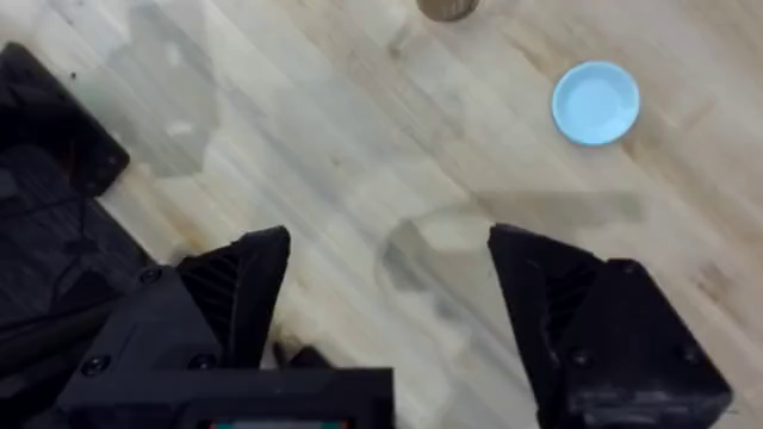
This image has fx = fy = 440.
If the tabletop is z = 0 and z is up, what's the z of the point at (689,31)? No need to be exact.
Approximately 0 cm.
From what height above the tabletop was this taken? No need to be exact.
Approximately 46 cm.
